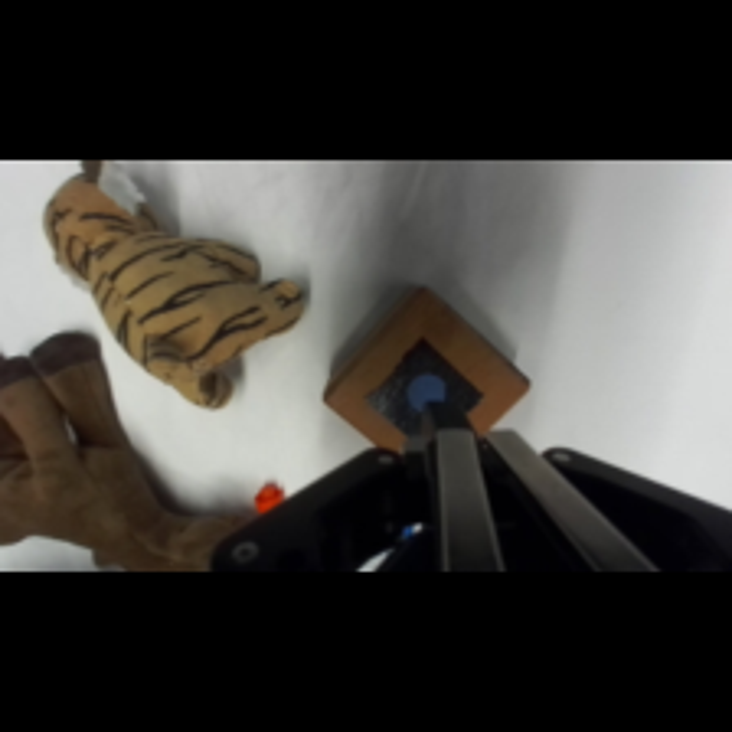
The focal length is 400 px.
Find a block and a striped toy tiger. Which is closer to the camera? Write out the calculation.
Block: pixel (429, 370), depth ≈ 22.4 cm
Striped toy tiger: pixel (165, 295), depth ≈ 18.2 cm
Compare the depths: 18.2 < 22.4
Answer: striped toy tiger
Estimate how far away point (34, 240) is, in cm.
24.5
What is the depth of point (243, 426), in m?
0.272
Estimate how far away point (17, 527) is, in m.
0.236
